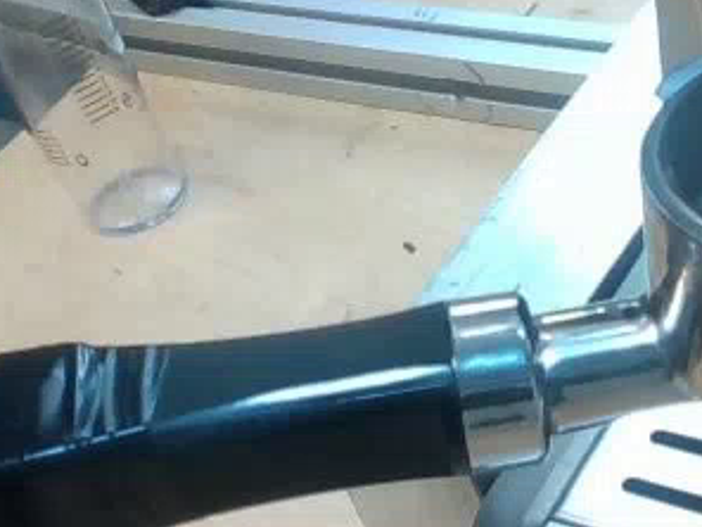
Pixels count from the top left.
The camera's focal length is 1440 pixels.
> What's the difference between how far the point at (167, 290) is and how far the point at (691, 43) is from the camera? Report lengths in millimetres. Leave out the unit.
173
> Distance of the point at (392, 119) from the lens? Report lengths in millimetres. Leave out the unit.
577
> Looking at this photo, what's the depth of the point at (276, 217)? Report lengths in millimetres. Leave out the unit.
553
